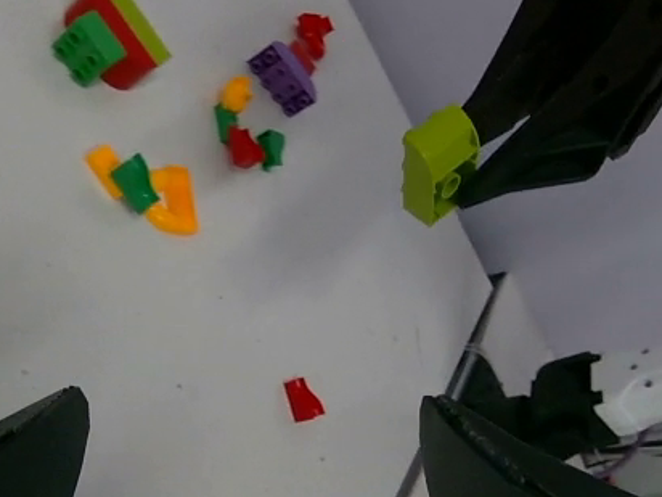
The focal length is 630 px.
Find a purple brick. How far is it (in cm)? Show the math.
Pixel: (280, 71)
Opposite edges: (265, 50), (304, 107)
Apparent size = √((304 − 265)² + (107 − 50)²) = 69 px
Actual size ≈ 5.8 cm
Depth = focal length × actual size ÷ apparent size = 630 × 5.8 ÷ 69 = 53.0 cm
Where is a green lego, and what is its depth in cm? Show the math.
Pixel: (441, 148)
Opposite edges: (439, 219), (442, 110)
Apparent size = √((442 − 439)² + (219 − 110)²) = 109 px
Actual size ≈ 5.1 cm
Depth = focal length × actual size ÷ apparent size = 630 × 5.1 ÷ 109 = 29.5 cm
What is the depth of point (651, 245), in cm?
76.2
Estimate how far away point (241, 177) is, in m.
0.501
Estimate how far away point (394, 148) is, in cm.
71.8
